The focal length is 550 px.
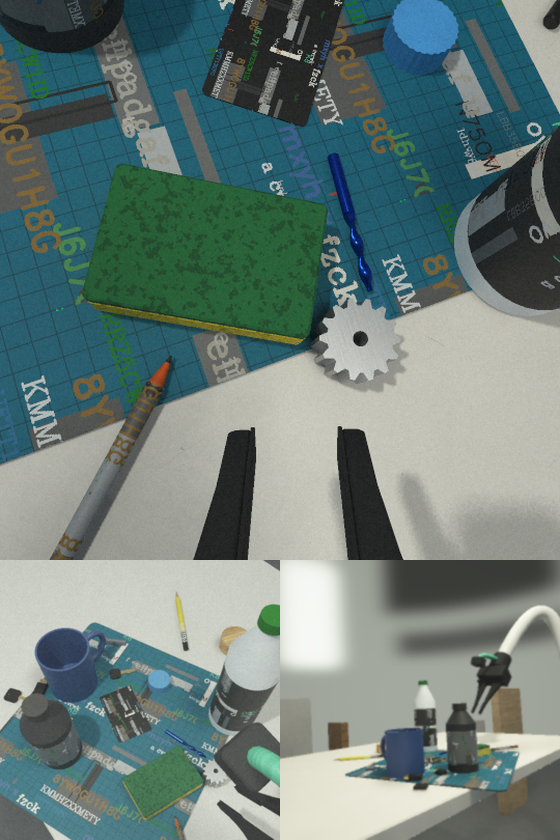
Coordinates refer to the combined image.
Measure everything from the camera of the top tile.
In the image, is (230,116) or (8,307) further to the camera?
(230,116)

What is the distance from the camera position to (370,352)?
224 millimetres

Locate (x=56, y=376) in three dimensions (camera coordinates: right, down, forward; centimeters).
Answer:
(-9.2, 4.0, 22.9)

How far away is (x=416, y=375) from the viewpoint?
9.81 inches

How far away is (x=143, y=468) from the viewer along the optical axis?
0.226 m

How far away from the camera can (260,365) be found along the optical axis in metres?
0.239

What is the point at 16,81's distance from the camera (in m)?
0.259

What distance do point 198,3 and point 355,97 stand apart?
0.309 ft

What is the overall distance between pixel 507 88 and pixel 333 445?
0.686 ft

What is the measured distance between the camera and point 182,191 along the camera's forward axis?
229mm

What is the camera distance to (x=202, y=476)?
228 mm

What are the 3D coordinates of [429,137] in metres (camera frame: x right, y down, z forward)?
(0.076, -0.073, 0.278)

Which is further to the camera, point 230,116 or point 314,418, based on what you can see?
point 230,116

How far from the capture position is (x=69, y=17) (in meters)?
0.245

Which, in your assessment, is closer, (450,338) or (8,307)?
(8,307)

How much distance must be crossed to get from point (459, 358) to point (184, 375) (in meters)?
0.127

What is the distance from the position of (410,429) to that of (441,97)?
0.559 ft

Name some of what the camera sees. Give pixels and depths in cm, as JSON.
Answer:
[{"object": "sponge", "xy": [207, 255], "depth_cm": 22.4}, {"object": "gear", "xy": [365, 336], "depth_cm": 22.8}, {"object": "card", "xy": [274, 56], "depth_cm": 27.8}, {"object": "cap", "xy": [420, 35], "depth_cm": 27.2}, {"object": "pen", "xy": [111, 466], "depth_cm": 21.5}]
